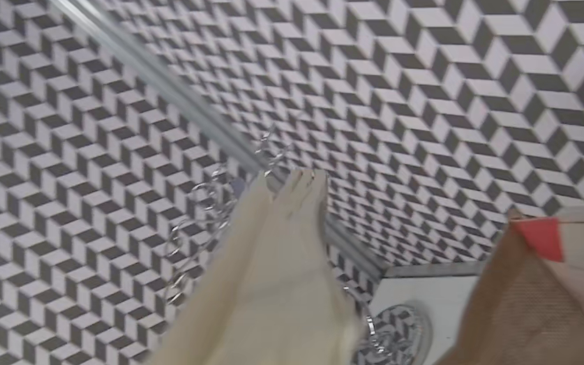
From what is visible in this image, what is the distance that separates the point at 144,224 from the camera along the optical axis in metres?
0.684

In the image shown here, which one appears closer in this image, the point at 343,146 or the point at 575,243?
the point at 575,243

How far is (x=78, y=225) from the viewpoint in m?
0.638

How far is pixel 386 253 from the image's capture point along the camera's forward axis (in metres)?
0.783

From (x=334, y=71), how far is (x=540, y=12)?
0.210 metres

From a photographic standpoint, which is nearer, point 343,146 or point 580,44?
point 580,44

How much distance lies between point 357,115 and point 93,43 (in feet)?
1.289

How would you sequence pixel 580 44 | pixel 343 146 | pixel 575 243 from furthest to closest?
pixel 343 146 > pixel 580 44 > pixel 575 243

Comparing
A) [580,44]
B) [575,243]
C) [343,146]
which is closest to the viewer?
[575,243]

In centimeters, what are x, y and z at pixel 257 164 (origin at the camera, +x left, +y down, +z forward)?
(5.6, -2.0, 77.5)

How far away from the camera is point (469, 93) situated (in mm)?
468

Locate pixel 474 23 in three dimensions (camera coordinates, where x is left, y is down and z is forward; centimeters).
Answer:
(-14.1, -10.9, 41.2)

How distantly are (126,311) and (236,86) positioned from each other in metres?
0.335

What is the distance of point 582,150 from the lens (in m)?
0.447

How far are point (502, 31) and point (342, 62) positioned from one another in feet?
0.537

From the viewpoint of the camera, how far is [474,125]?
492 millimetres

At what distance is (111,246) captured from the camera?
0.655m

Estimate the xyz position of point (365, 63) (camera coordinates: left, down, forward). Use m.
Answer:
(-0.071, -0.103, 0.510)

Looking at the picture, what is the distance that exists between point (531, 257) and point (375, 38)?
0.806ft

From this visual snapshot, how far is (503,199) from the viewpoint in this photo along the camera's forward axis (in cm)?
54.8

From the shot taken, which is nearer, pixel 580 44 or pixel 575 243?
pixel 575 243

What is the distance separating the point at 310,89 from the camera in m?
0.590

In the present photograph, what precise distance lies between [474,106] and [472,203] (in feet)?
0.479
